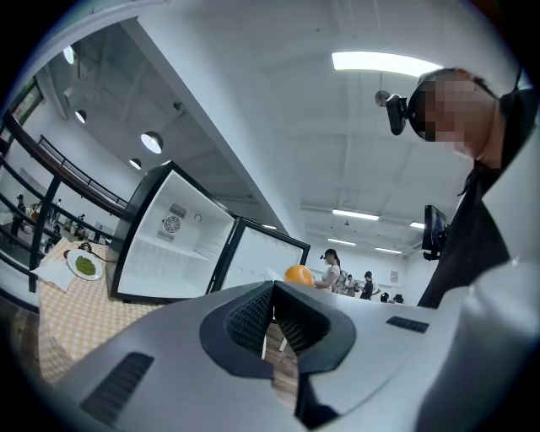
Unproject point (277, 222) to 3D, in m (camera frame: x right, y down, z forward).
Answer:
(0.137, 0.139, 3.433)

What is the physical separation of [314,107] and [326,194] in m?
2.575

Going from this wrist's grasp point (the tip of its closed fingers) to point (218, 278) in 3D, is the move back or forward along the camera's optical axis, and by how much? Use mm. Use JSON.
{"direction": "forward", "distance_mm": 419}

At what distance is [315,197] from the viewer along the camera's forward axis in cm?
420.3

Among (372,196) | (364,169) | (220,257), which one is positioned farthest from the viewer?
(372,196)

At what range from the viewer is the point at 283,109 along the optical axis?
6.883 ft

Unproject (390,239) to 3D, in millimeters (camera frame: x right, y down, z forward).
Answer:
(5109, 954, 4302)

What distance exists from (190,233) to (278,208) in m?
2.473

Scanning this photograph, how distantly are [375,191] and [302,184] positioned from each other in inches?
85.23

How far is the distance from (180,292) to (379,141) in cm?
347.9

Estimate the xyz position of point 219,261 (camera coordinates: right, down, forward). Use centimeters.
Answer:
(-25.1, 21.1, 56.8)

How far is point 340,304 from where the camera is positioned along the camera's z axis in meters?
0.064

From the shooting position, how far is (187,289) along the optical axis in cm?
48.1

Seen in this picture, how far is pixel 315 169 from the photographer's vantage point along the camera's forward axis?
3.180 m

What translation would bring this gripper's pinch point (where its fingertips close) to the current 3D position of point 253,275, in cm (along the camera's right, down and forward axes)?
(-9.9, 23.2, 47.6)

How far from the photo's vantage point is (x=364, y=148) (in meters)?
2.194

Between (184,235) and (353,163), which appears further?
(353,163)

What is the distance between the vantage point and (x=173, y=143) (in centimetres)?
279.9

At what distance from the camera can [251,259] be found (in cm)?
60.1

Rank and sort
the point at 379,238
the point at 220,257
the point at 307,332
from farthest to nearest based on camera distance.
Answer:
1. the point at 379,238
2. the point at 220,257
3. the point at 307,332

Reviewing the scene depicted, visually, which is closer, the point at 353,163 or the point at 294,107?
the point at 294,107

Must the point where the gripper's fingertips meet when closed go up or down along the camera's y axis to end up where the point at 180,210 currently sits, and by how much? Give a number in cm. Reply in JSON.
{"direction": "up", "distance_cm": 8.7}

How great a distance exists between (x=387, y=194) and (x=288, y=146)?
3.057m

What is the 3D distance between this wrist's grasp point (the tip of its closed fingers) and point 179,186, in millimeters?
500

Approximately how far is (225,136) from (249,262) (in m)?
1.494

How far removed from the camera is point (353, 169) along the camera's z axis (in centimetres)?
273.4

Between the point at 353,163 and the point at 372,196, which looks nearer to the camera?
the point at 353,163
